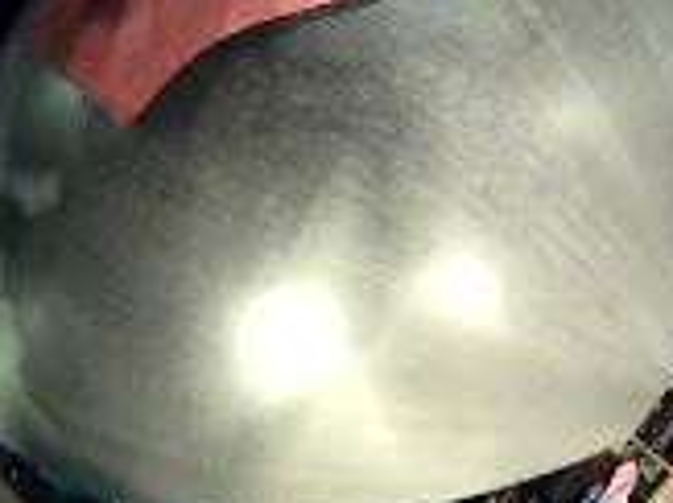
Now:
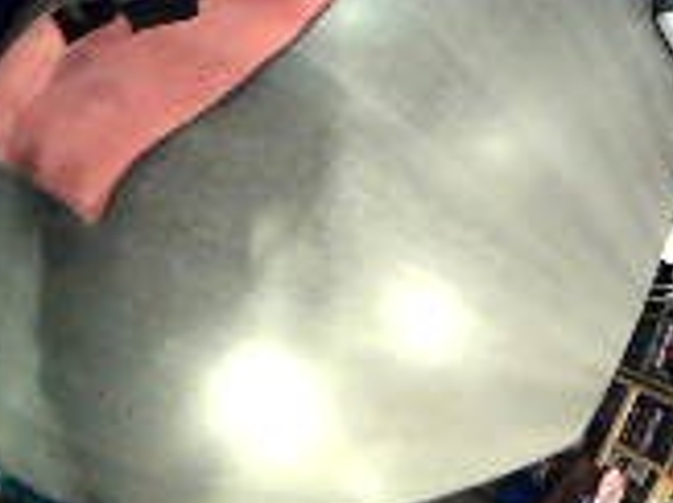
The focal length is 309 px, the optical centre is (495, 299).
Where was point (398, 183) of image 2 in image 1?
[559, 154]
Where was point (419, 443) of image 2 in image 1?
[504, 433]
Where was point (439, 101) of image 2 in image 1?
[611, 68]
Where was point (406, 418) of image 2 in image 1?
[502, 409]
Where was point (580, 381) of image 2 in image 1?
[648, 381]
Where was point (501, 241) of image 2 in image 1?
[632, 234]
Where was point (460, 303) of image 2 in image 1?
[582, 295]
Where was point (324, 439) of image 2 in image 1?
[418, 427]
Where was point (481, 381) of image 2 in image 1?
[575, 375]
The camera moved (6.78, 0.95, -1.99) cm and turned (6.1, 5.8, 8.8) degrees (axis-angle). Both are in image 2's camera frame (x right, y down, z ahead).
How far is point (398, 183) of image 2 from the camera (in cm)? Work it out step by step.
Same point in image 1: (559, 154)
Lens distortion: too large to triangulate
Estimated depth ≈ 18.2 cm
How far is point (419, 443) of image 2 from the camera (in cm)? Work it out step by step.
Same point in image 1: (504, 433)
Lens distortion: too large to triangulate
Estimated depth ≈ 24.6 cm
